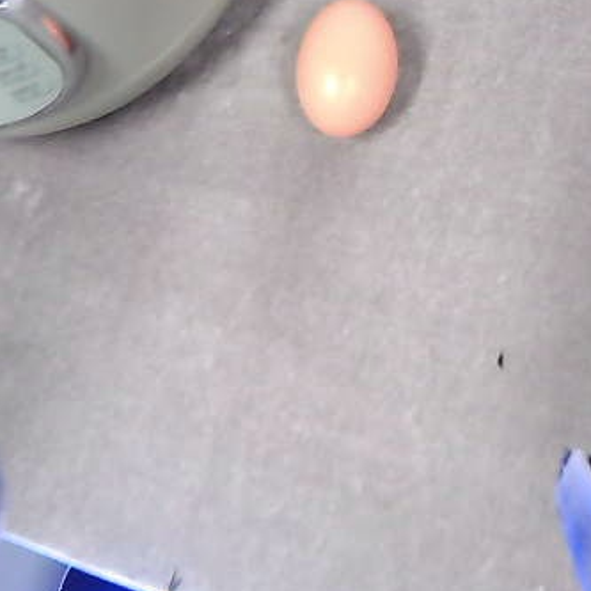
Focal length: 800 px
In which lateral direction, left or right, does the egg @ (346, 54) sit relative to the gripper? right
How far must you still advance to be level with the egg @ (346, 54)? approx. 0.230 meters
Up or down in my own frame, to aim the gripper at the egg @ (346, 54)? up
